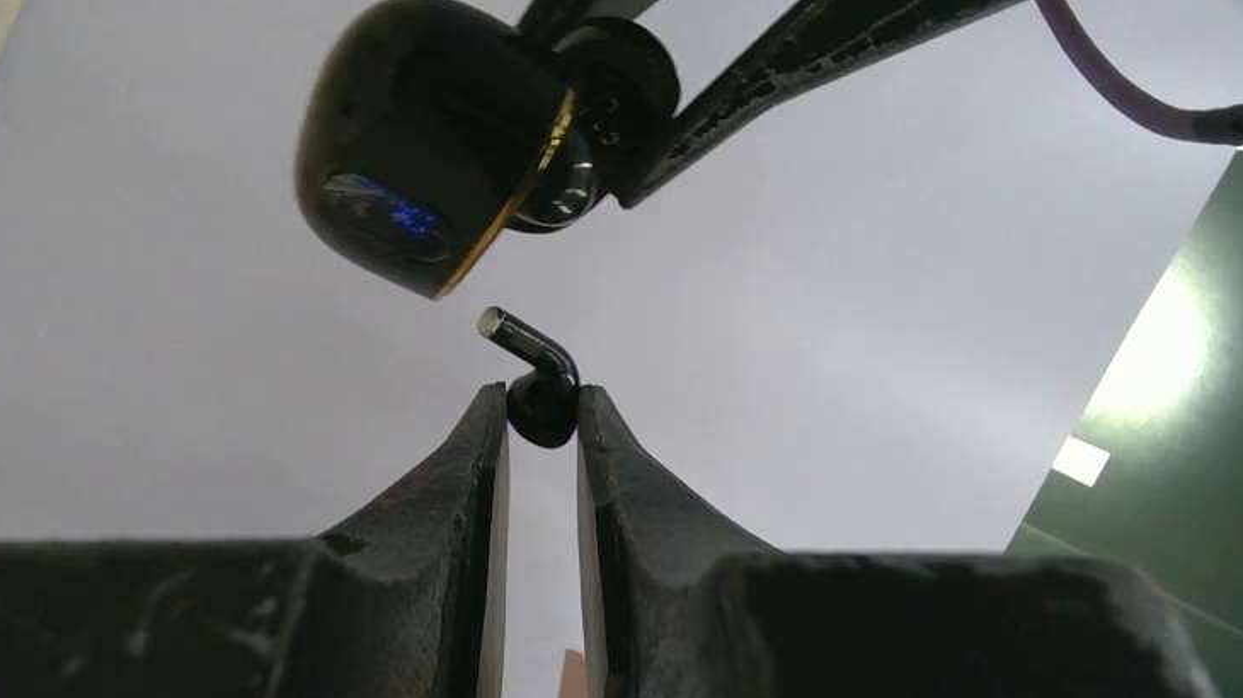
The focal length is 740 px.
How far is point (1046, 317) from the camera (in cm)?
68.9
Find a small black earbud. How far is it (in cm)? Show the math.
Location: (542, 397)
Edges: (517, 318), (559, 444)
Size in the image = sqrt((559 - 517)^2 + (444 - 318)^2) = 133 px
Actual size: about 2.6 cm
Distance from the camera = focal length * actual size / size in the image = 740 * 2.6 / 133 = 14.5 cm
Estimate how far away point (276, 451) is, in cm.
54.7
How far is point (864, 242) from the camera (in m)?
0.631
